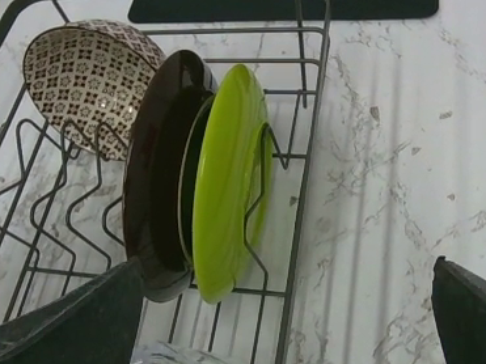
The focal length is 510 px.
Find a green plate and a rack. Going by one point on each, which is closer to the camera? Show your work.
Green plate: pixel (232, 163), depth ≈ 27.1 cm
Rack: pixel (37, 231), depth ≈ 42.5 cm
Depths: 27.1 < 42.5
Closer: green plate
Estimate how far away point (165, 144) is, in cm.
27.4
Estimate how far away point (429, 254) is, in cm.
36.3
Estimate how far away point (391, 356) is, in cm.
33.8
